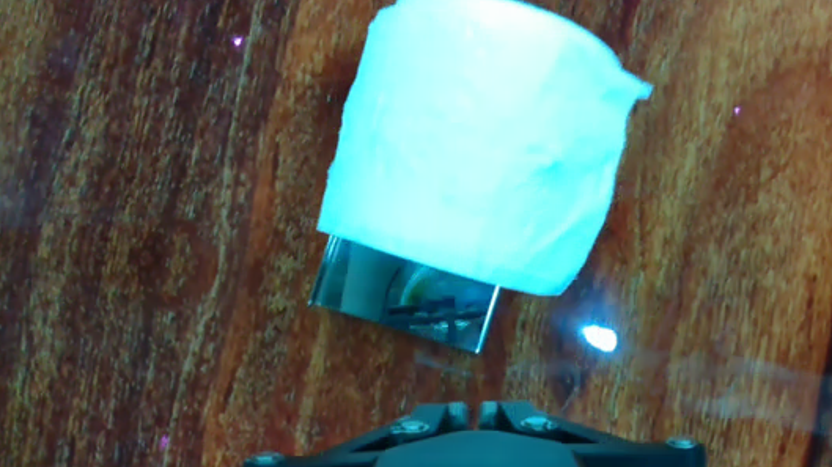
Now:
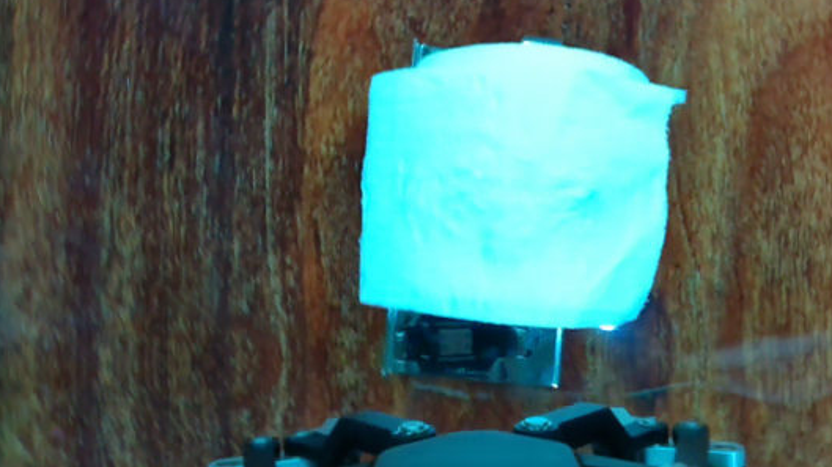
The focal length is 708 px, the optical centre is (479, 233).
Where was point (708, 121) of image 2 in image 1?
[684, 126]
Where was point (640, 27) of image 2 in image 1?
[636, 18]
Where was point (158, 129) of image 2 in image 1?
[143, 25]
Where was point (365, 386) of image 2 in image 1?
[293, 314]
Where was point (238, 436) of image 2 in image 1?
[158, 335]
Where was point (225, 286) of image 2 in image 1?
[176, 189]
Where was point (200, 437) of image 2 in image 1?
[121, 328]
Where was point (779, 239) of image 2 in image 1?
[730, 256]
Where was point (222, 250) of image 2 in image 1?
[180, 154]
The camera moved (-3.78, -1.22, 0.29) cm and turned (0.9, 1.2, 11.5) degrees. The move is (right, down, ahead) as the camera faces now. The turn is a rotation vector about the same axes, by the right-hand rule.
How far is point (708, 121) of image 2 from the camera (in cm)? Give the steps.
Match in image 1: (684, 126)
Lens distortion: small
With the camera's turn undone = (684, 126) rotated by (-0.9, -1.2, -11.5) degrees = (644, 101)
Shift in x = 644 - 708 = -64 px
Pixels from centre = 644 - 479 = 165 px
Depth = (focal length * move right - pixels from centre * move ahead) / shift = (708 * (-3.78) - 165 * 0.29) / (-64) = (-2676.24 - 47.85) / (-64) = -2724.09 / (-64) = 42.6 cm
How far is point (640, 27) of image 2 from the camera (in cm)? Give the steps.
Match in image 1: (636, 18)
Lens distortion: small
With the camera's turn undone = (636, 18) rotated by (-0.9, -1.2, -11.5) degrees = (575, 6)
Shift in x = 575 - 640 = -65 px
Pixels from centre = 575 - 479 = 96 px
Depth = (focal length * move right - pixels from centre * move ahead) / shift = (708 * (-3.78) - 96 * 0.29) / (-65) = (-2676.24 - 27.84) / (-65) = -2704.08 / (-65) = 41.6 cm
